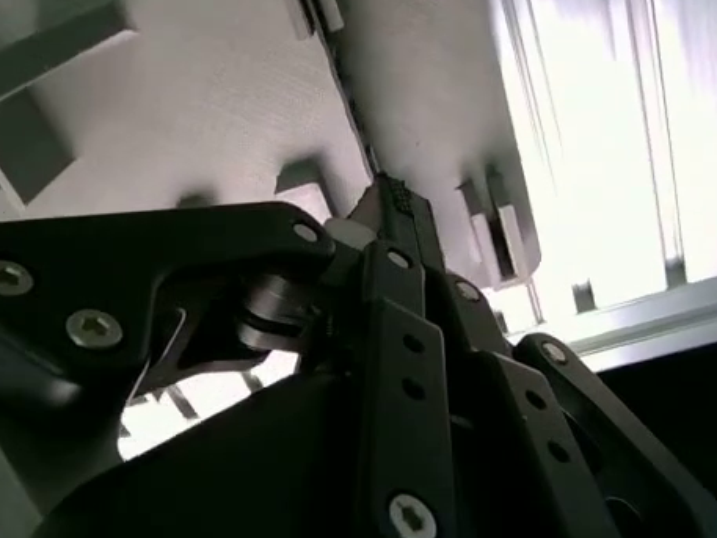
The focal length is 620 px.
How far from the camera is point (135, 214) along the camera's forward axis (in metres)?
0.096

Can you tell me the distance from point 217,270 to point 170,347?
0.58 inches

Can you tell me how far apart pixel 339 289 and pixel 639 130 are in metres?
0.169

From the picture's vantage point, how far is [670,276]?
269mm

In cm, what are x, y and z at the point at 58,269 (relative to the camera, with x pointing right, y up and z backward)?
(-4.0, 0.0, -8.1)

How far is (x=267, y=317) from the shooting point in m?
0.113

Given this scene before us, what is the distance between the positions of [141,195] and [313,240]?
5.85 inches

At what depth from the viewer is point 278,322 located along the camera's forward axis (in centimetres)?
11.4

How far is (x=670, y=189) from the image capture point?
0.246 meters

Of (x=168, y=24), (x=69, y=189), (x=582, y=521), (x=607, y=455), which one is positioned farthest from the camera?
(x=69, y=189)

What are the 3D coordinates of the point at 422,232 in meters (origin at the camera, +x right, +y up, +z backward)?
(0.015, 0.009, -0.149)

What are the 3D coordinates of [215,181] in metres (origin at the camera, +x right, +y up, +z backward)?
(-0.055, 0.034, -0.239)

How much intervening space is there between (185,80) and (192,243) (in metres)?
0.139

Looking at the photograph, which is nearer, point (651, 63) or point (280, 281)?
point (280, 281)

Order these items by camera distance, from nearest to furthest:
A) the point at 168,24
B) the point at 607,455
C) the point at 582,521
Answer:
1. the point at 582,521
2. the point at 607,455
3. the point at 168,24

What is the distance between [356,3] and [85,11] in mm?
92

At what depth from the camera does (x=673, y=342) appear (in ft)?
0.936

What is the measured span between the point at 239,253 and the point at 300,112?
13.4cm

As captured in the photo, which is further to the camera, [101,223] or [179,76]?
[179,76]

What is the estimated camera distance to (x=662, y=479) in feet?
0.322

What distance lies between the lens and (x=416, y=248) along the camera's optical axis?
0.459ft

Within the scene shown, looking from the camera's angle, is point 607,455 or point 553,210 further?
point 553,210

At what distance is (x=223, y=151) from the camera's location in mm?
232
